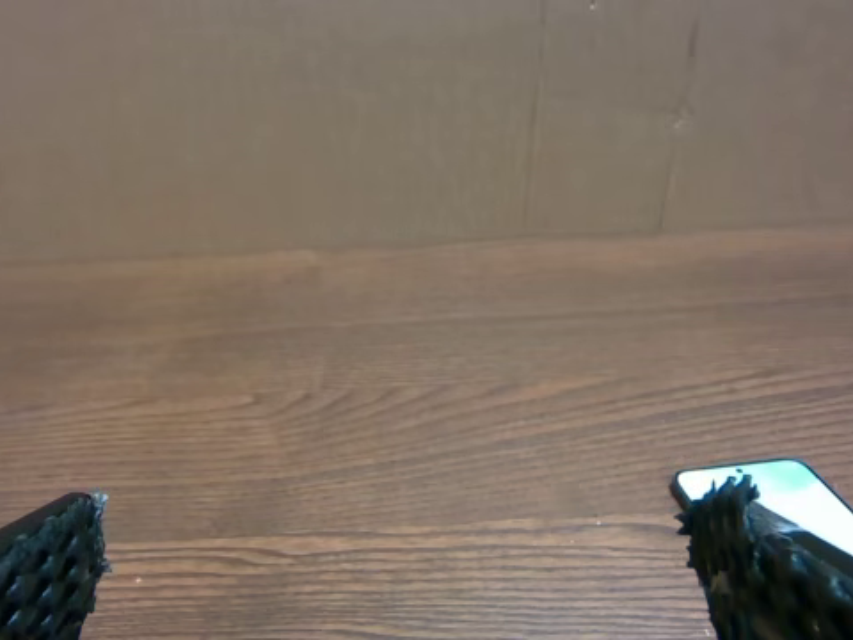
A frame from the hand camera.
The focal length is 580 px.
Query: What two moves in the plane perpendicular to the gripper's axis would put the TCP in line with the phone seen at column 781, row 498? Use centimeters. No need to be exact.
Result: 20 to the right, 14 down
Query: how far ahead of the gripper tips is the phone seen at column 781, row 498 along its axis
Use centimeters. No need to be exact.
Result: 15
